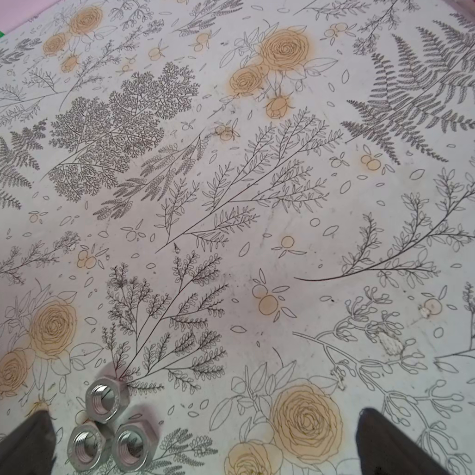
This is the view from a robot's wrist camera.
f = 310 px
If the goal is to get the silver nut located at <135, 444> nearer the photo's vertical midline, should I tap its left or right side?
left
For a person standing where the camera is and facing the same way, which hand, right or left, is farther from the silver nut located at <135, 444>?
right
